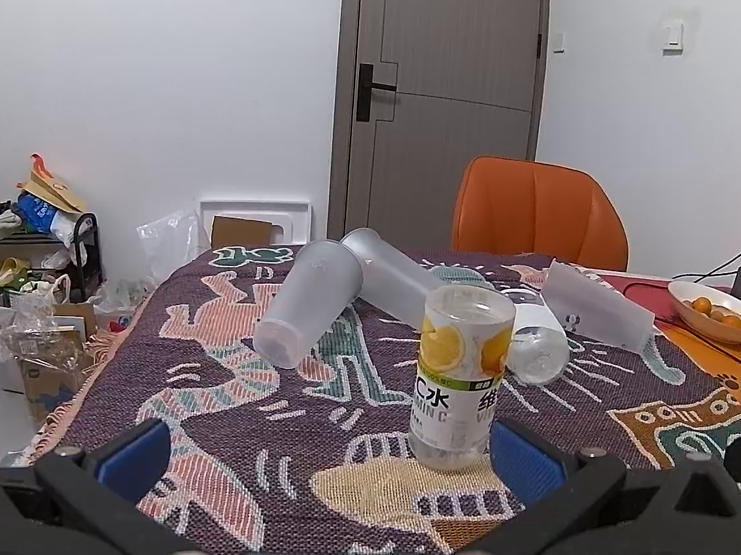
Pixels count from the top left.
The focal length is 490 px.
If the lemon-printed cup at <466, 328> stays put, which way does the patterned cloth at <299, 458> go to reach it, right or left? right
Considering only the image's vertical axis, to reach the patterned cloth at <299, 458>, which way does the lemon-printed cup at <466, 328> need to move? down
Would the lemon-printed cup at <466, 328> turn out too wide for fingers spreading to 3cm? yes
